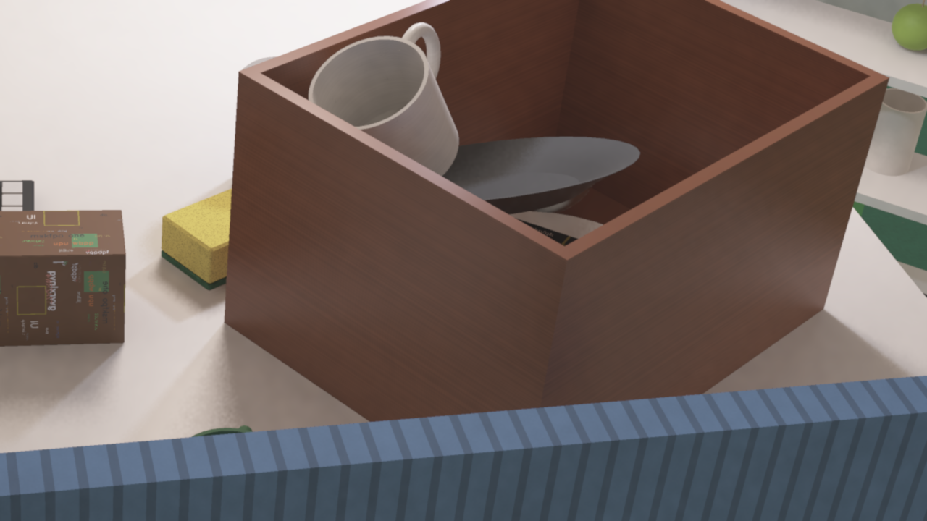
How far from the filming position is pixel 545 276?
1.138m

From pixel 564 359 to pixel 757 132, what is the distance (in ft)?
1.254

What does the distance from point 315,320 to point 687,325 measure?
0.888ft

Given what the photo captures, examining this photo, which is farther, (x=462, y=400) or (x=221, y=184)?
(x=221, y=184)

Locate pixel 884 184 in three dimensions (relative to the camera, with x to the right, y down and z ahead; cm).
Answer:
(59.5, -10.7, 254.7)

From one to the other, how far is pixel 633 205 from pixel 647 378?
0.327 metres

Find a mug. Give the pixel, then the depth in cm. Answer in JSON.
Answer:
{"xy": [385, 88], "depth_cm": 132.4}

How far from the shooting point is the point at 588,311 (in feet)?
3.856

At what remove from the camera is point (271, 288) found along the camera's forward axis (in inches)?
52.57

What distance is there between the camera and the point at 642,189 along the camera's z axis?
158.1cm

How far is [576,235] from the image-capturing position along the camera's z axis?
4.990 feet

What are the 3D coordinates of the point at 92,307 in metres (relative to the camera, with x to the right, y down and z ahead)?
(-0.274, 0.034, 1.330)

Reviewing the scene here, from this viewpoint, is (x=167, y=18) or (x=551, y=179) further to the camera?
(x=167, y=18)

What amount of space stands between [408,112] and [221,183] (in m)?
0.366

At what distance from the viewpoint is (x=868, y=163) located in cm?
257.6

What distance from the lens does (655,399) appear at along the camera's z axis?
62.6 cm

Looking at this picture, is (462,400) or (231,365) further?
(231,365)

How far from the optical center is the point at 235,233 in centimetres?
134.1
